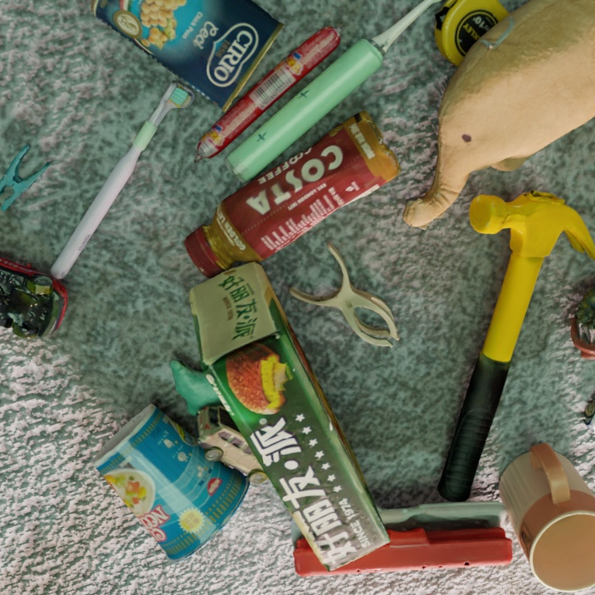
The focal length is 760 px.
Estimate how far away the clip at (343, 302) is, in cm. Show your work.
Edge pixels: (328, 243), (391, 346)
Physical size ≈ 10.2 cm
Size in pixels = √((391 − 328)² + (346 − 243)²) = 121 px
Distance from the camera = focal length × physical size / size in pixels = 760 × 10.2 / 121 = 64.1 cm
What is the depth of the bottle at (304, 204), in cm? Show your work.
Edge pixels: (192, 261), (382, 141)
Physical size ≈ 17.6 cm
Size in pixels = √((382 − 192)² + (261 − 141)²) = 225 px
Distance from the camera = focal length × physical size / size in pixels = 760 × 17.6 / 225 = 59.4 cm
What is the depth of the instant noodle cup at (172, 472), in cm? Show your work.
Edge pixels: (124, 425), (219, 529)
Physical size ≈ 12.2 cm
Size in pixels = √((219 − 124)² + (529 − 425)²) = 141 px
Distance from the camera = focal length × physical size / size in pixels = 760 × 12.2 / 141 = 65.8 cm
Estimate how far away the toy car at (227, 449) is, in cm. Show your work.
Edge pixels: (205, 406), (256, 483)
Physical size ≈ 8.0 cm
Size in pixels = √((256 − 205)² + (483 − 406)²) = 92 px
Distance from the camera = focal length × physical size / size in pixels = 760 × 8.0 / 92 = 66.1 cm
